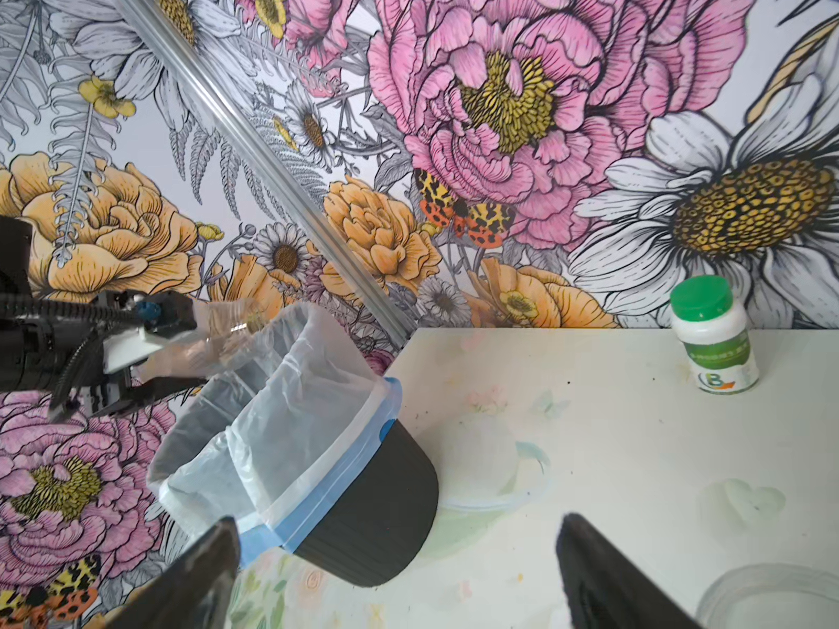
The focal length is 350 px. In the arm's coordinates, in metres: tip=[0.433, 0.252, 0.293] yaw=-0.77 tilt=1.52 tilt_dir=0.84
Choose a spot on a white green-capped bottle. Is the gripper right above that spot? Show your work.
White green-capped bottle: pixel (709, 315)
Where the gripper would land: below the picture
Error right in the picture ≈ 0.176 m
Error up in the picture ≈ 0.201 m
Picture right, in the arm's axes = (cos(yaw), sin(yaw)) = (cos(-0.77), sin(-0.77)) = (0.718, -0.696)
Picture up, in the arm's axes = (-sin(yaw), cos(yaw)) = (0.696, 0.718)
Move = error right × picture right + error up × picture up = 0.176 × (0.718, -0.696) + 0.201 × (0.696, 0.718) = (0.266, 0.022) m
New position = tip + move = (0.433, 0.252) + (0.266, 0.022) = (0.699, 0.274) m
Length of the move = √(0.266² + 0.022²) = 0.267 m
Lined up (within 0.02 m)? 0.267 ≥ 0.02, so no
